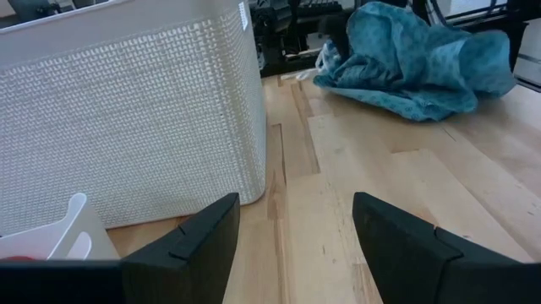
- what correction lines the end effector up with the teal cloth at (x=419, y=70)? horizontal and vertical
- right by 7.6 inches / up by 1.4 inches
- In order to align with the large white basket at (x=132, y=110), should the arm translate left or right?
- left
- After going 3 inches forward, am I still short of the large white basket at (x=132, y=110)? Write 1 for yes and 0 for no.
- 1
